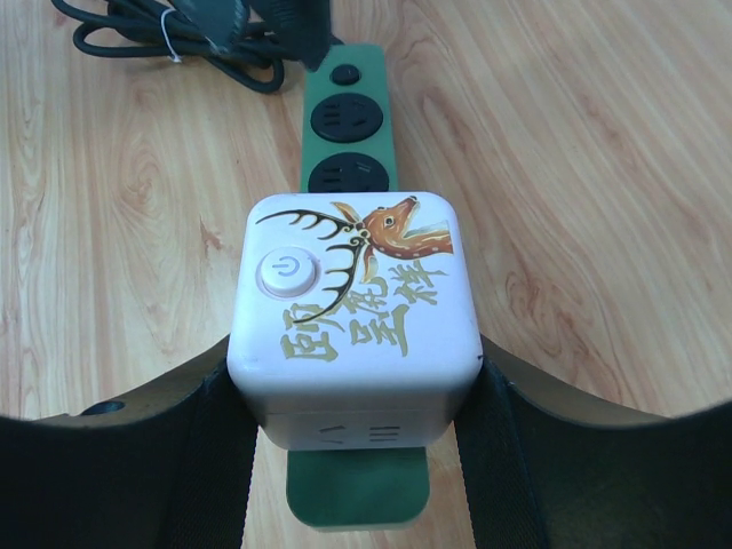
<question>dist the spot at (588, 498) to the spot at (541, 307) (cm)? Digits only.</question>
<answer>17.4</answer>
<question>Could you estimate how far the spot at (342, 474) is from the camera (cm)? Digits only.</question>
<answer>13.3</answer>
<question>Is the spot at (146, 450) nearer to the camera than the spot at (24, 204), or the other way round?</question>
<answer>spot at (146, 450)</answer>
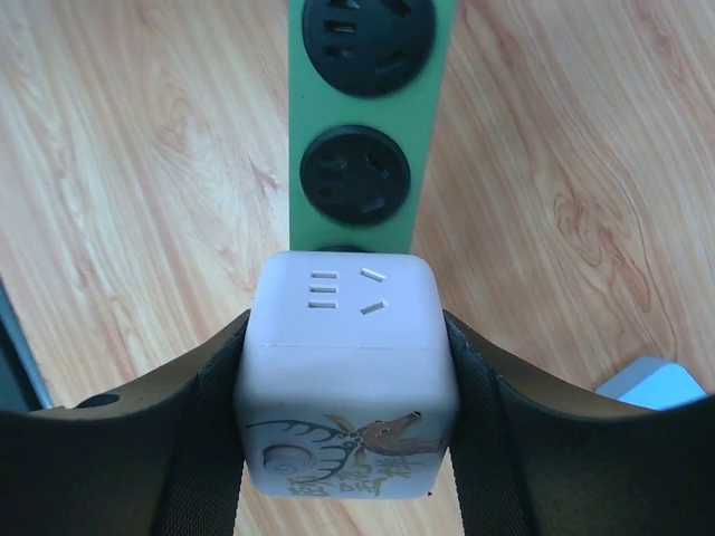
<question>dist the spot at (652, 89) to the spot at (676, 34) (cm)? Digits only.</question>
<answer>3.1</answer>
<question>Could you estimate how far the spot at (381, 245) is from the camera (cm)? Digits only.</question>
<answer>15.1</answer>
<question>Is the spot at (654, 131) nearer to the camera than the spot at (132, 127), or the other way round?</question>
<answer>spot at (654, 131)</answer>
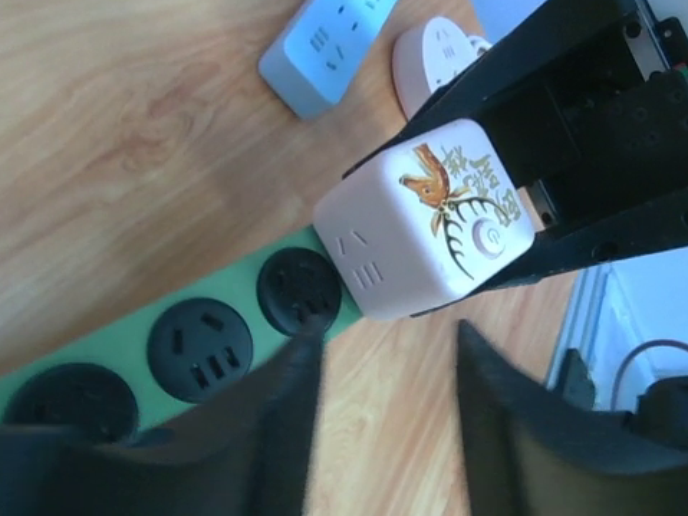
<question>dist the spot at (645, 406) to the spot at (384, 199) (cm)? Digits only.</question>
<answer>39.2</answer>
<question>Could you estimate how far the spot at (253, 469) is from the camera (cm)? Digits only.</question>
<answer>7.1</answer>
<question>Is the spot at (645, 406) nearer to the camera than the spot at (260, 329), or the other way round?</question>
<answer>spot at (260, 329)</answer>
